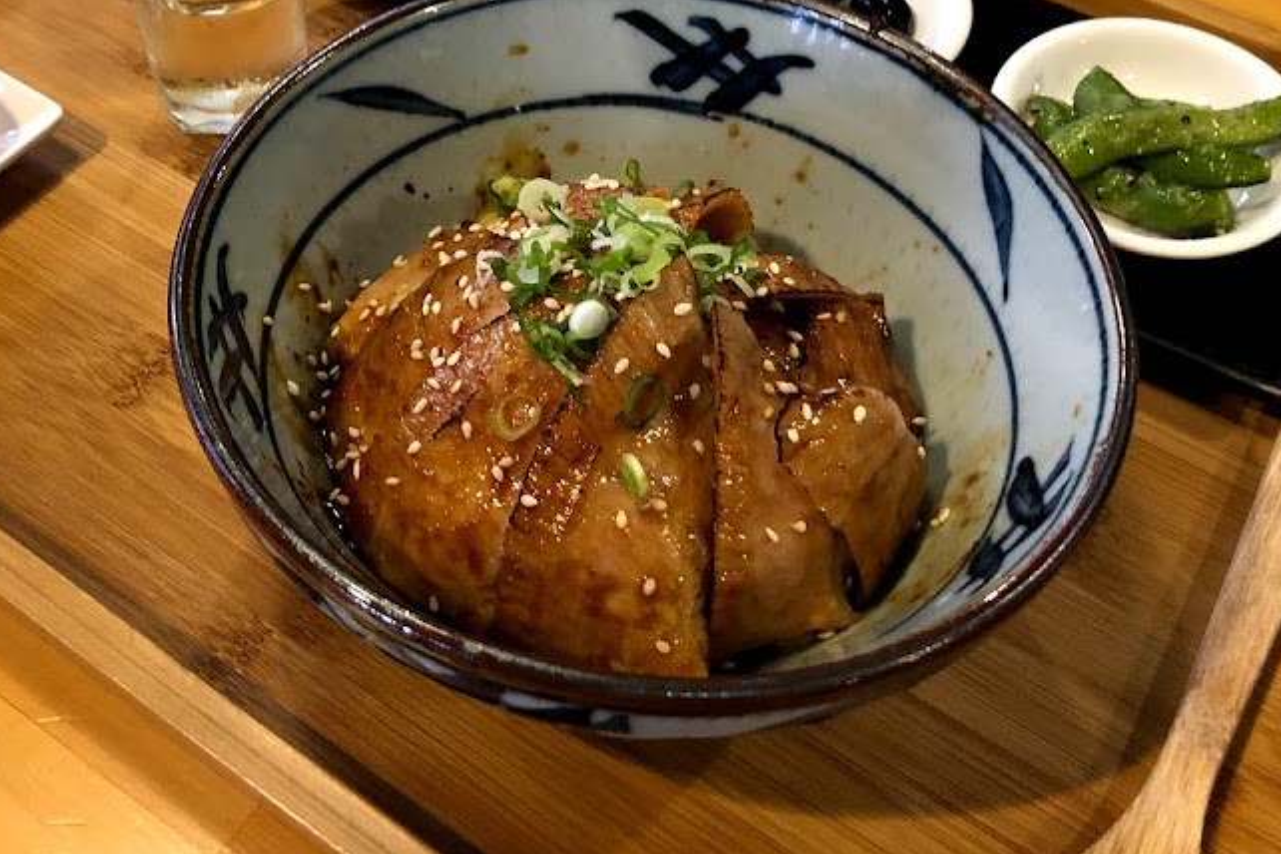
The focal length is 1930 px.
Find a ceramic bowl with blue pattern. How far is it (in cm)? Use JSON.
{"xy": [809, 182], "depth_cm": 40.5}
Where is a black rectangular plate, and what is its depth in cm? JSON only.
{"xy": [1172, 300], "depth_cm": 42.0}
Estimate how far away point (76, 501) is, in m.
0.406
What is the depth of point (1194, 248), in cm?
42.5
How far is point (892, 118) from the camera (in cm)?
38.5
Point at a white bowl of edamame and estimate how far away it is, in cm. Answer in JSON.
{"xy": [1172, 132], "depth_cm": 44.3}
